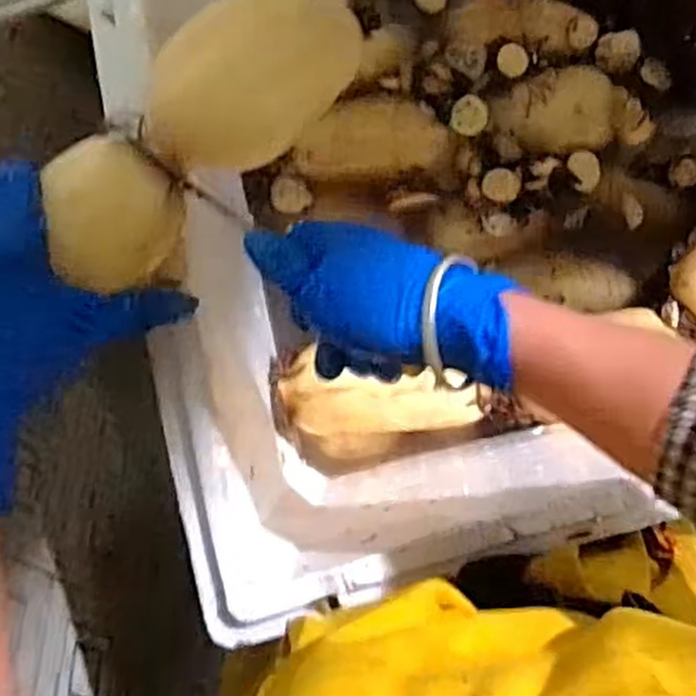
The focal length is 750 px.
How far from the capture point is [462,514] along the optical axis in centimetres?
46.5

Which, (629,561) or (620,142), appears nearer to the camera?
(629,561)

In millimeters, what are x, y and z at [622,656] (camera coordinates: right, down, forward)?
(82, 90, 230)

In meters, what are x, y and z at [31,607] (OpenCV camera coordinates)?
(-0.190, 0.155, 0.555)

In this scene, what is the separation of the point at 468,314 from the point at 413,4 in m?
0.378

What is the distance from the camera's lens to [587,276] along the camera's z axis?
60.6 cm

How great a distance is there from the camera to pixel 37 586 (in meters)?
0.566

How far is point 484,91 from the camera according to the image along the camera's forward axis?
598mm

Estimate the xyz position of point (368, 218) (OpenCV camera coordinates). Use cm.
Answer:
(1.8, -10.8, 61.7)

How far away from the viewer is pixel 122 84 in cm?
42.8

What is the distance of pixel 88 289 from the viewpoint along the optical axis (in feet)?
1.266

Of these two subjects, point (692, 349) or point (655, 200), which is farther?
point (655, 200)

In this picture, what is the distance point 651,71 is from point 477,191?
7.27 inches

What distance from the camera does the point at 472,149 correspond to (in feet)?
1.957

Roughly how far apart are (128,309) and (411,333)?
0.145m

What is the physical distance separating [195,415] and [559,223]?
0.322m

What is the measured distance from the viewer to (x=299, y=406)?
57.6cm

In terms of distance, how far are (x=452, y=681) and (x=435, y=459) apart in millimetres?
372

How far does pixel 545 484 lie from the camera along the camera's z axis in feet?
1.577

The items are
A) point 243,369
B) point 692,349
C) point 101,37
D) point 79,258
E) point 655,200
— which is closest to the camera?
point 692,349

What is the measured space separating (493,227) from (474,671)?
41.5 cm

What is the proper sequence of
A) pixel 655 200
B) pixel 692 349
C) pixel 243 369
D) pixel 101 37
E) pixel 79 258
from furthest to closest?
pixel 655 200 → pixel 243 369 → pixel 101 37 → pixel 79 258 → pixel 692 349

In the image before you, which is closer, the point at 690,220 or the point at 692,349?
the point at 692,349
